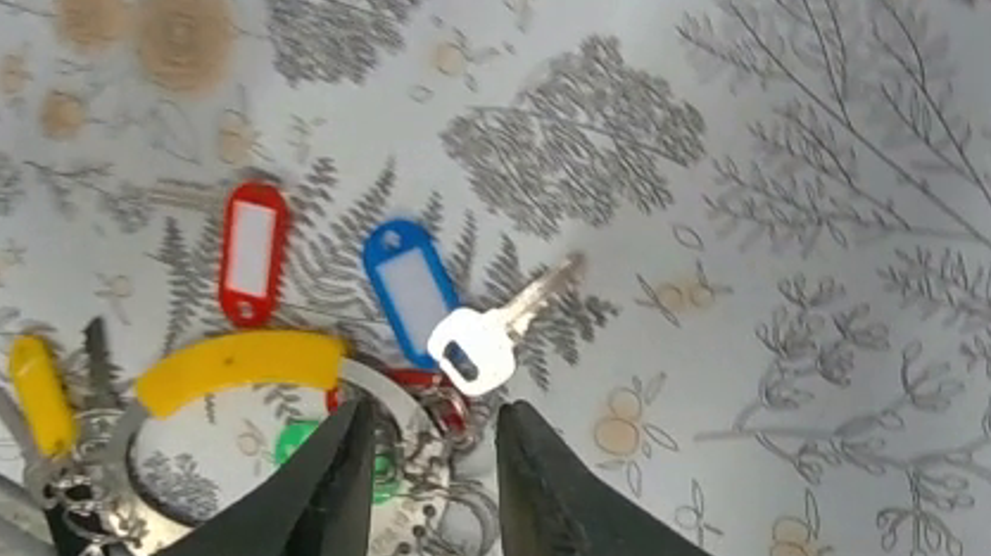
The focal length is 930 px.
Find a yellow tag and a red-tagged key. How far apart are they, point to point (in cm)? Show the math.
Yellow tag: pixel (203, 369), depth ~ 31.1 cm
Red-tagged key: pixel (255, 226), depth ~ 30.4 cm
Difference in the image plane ~ 5.1 cm
Depth difference = 31.1 - 30.4 = 0.7 cm
Straight-line distance = sqrt(difference in the image plane**2 + depth difference**2) = sqrt(5.1**2 + 0.7**2) = 5.1 cm
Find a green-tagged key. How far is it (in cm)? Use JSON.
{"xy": [393, 488], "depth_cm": 29.5}
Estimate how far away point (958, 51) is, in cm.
23.2
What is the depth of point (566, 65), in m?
0.267
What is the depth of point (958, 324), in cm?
23.7
